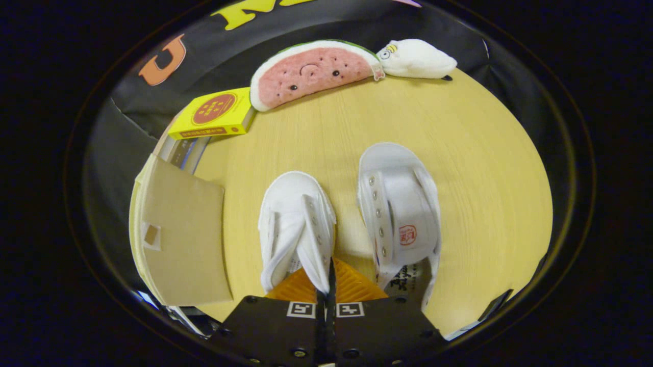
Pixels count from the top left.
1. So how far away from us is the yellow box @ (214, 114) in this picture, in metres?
0.293 metres
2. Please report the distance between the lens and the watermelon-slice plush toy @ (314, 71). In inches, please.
9.4 inches
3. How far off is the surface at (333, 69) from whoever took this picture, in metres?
0.242 metres
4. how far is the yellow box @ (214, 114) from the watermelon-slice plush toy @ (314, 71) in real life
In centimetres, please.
27.0 centimetres
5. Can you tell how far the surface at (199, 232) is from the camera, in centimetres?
18.0 centimetres
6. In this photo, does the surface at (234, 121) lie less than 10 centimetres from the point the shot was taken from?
nope
